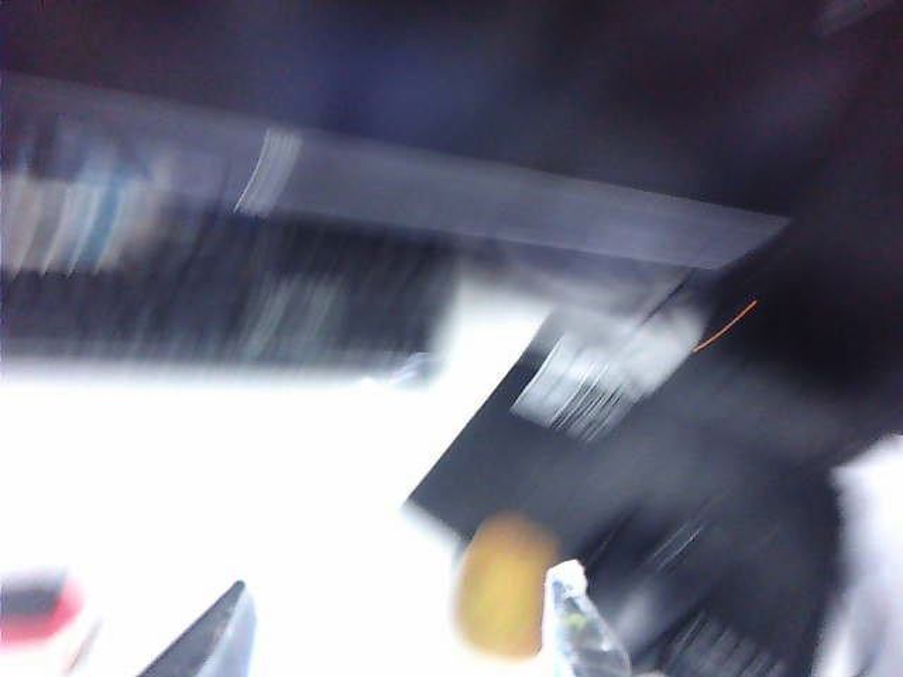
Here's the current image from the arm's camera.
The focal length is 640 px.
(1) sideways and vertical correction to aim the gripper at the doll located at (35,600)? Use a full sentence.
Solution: To line the gripper up with the doll located at (35,600), it should move 192 millimeters to the left and 180 millimeters down.
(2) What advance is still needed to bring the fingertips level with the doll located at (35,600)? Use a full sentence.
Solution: Along the tool axis, the doll located at (35,600) sits beyond the tool tip by 125 millimeters.
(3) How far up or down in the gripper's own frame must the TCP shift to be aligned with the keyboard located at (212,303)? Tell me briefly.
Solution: Move the gripper 136 millimeters down.
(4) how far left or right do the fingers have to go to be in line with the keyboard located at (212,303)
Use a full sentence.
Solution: To be in line with the keyboard located at (212,303), the fingertips should slide 173 millimeters to the left.
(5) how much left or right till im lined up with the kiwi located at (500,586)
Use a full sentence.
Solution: To be in line with the kiwi located at (500,586), the fingertips should slide 26 millimeters to the right.
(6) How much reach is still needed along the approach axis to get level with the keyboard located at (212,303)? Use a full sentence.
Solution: Only counting the approach direction, the keyboard located at (212,303) is forward of the fingertip plane by 334 millimeters.
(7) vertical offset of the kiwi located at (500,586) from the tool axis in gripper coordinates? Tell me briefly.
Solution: Move 188 millimeters down.
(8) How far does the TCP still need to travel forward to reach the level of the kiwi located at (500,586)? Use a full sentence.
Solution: The forward offset of the kiwi located at (500,586) from the gripper's fingertips along the tool axis is 144 millimeters.
